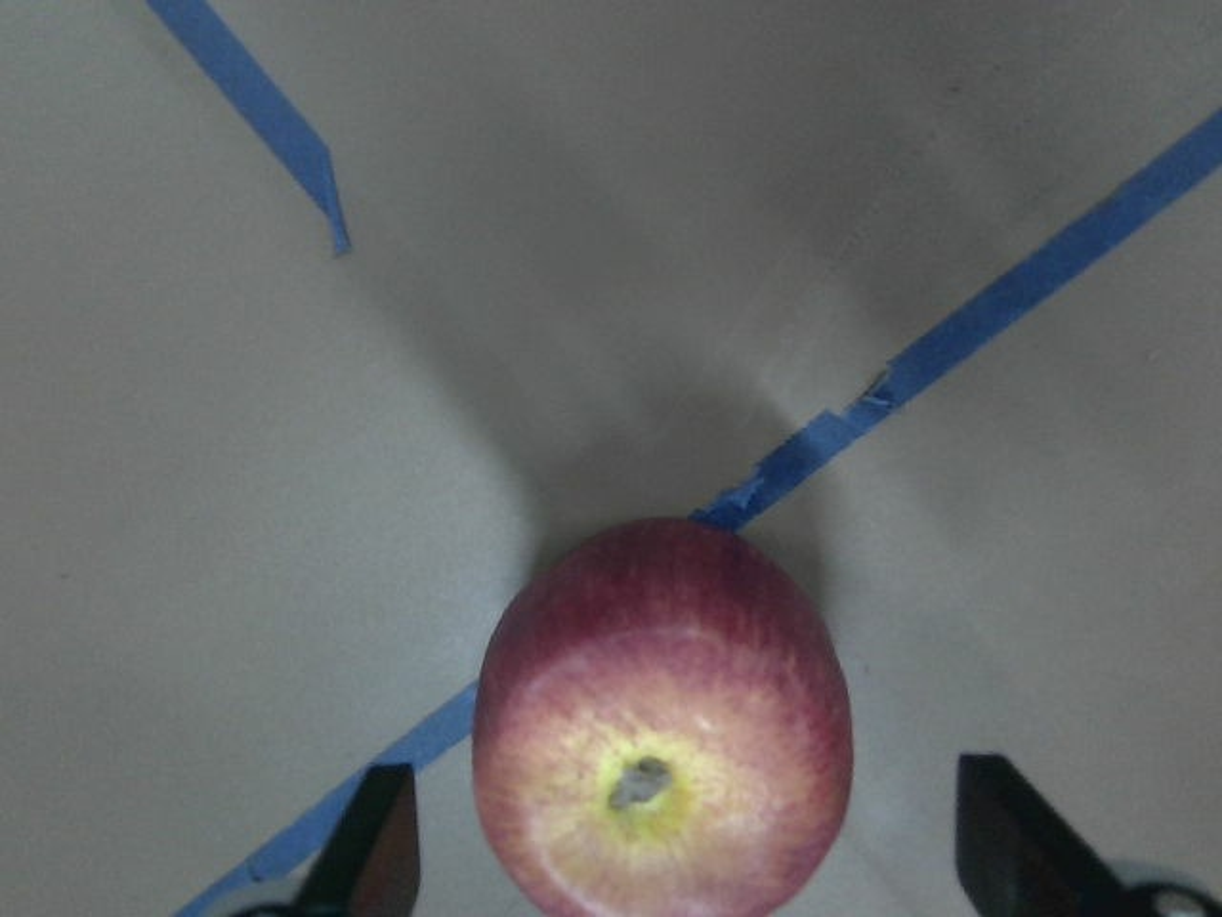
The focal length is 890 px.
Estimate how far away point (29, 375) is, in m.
0.205
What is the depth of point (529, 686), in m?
0.156
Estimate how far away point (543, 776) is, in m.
0.154
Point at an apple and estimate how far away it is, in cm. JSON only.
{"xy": [663, 734], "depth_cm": 15.1}
